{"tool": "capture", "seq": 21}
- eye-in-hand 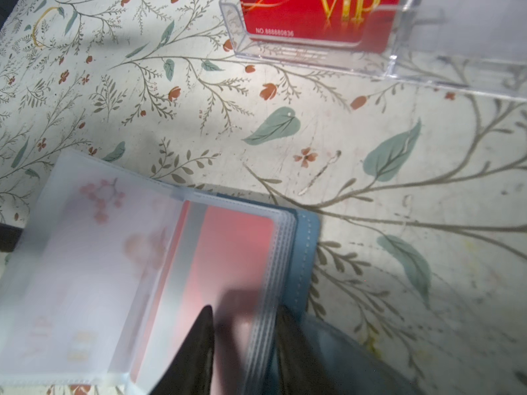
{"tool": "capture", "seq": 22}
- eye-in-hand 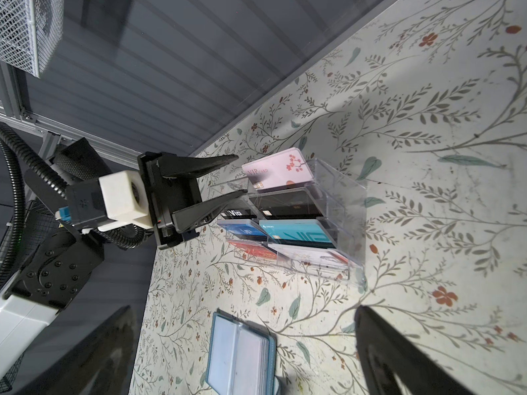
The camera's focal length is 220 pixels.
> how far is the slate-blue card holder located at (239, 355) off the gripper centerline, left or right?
Left 0.009m
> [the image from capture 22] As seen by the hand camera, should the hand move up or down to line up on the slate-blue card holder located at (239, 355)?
Down
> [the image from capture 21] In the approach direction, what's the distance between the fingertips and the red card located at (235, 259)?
~0.017m
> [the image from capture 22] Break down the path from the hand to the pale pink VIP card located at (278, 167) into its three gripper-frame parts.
Right 0.035m / up 0.005m / forward 0.152m
